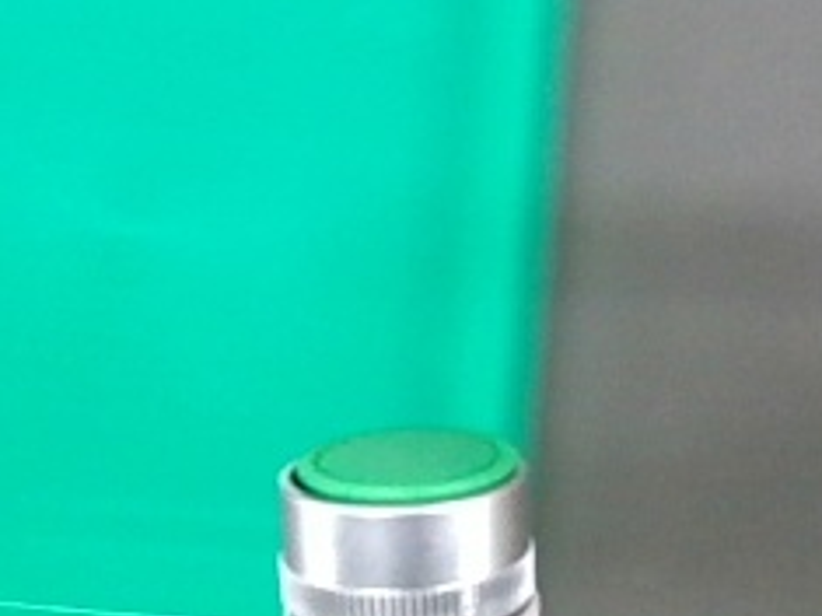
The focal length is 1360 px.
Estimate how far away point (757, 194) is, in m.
0.425
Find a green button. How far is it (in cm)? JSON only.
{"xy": [400, 470], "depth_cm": 15.0}
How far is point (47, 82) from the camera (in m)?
0.418
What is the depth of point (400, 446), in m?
0.159
